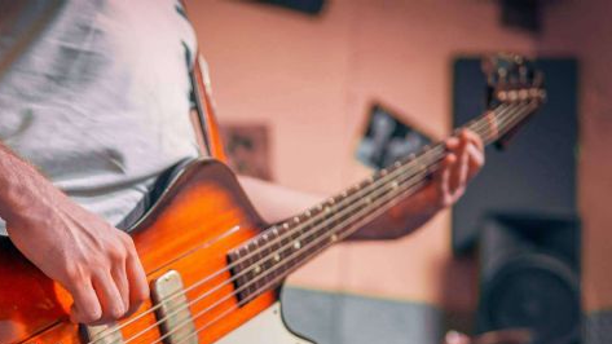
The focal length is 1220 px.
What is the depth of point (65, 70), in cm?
132.9
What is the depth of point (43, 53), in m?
1.32
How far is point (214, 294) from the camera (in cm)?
139.4
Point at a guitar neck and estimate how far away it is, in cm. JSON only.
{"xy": [355, 206], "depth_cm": 158.7}
